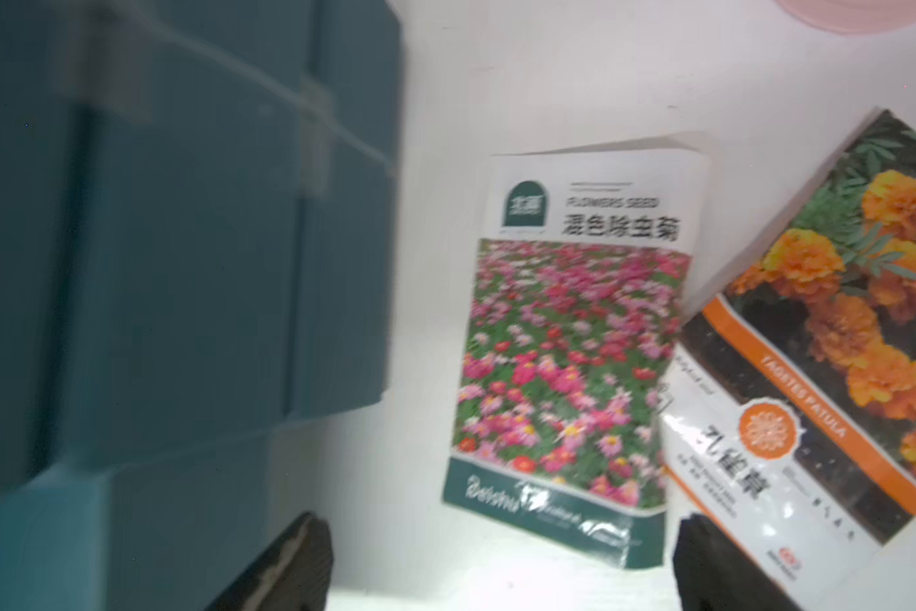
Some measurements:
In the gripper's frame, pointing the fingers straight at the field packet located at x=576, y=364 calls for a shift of 3.9 cm right and 3.2 cm down.
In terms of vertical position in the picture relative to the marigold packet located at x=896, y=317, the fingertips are further down.
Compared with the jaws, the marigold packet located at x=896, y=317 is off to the right.
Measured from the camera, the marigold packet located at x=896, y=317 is 18.2 cm away.
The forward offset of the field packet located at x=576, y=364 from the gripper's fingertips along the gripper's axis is 10.5 cm.
